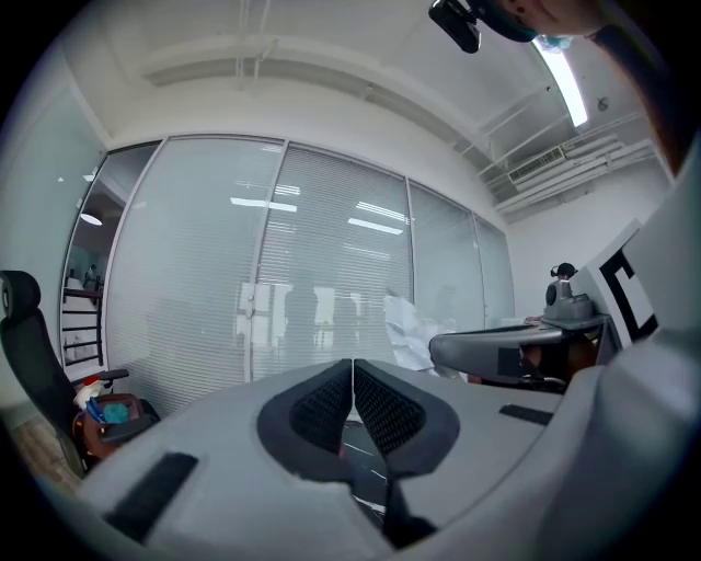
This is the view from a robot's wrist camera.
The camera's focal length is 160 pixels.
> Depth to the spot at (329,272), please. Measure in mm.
1002mm
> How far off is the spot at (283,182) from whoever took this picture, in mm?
978mm
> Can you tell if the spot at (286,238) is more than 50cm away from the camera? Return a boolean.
true
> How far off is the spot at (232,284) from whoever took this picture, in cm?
78.8cm
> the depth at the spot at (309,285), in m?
0.947m
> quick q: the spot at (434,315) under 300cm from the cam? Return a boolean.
true
